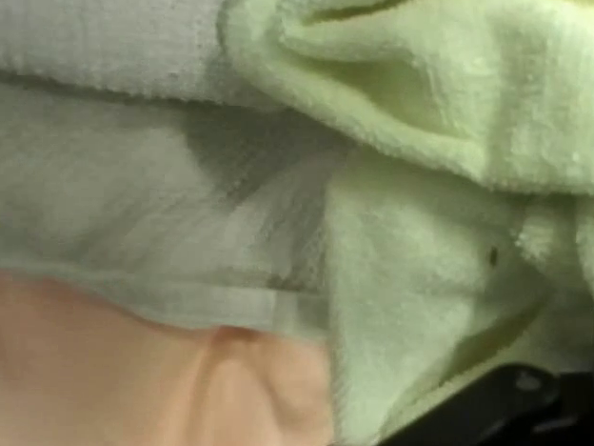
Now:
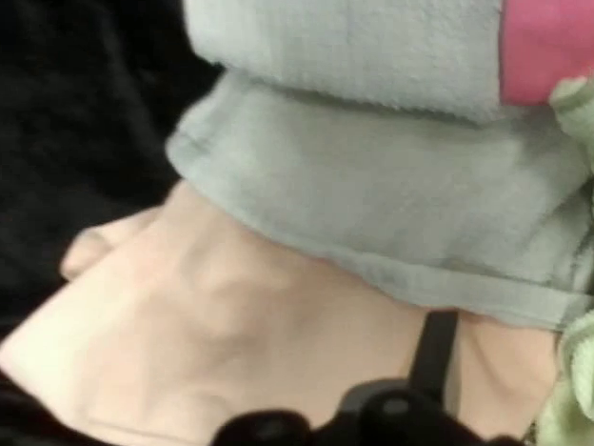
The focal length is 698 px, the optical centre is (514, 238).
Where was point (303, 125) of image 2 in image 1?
[17, 116]
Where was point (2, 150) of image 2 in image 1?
out of view
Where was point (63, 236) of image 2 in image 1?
out of view
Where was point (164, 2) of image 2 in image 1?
out of view
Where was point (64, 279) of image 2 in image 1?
out of view
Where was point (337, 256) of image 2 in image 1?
[72, 280]
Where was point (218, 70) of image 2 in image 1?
out of view
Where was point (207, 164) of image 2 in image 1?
out of view
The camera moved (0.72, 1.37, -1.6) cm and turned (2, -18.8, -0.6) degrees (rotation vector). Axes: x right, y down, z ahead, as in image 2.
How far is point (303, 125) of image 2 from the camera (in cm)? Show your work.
Match in image 1: (17, 116)
Lens distortion: small
Without the rotation = (17, 116) rotated by (-2, 18.8, 0.6) degrees = (308, 154)
Parallax in y = 154 - 125 = 29 px
Pixels from centre = 154 - 238 = -84 px
Depth = (focal length · move down - pixels from centre · move ahead) / parallax = (698 · 1.37 - (-84) · (-1.6)) / 29 = (956.26 - 134.4) / 29 = 821.86 / 29 = 28.3 cm
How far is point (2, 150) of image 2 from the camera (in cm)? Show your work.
Match in image 1: out of view, so can't triangulate
Estimated depth ≈ 27.4 cm
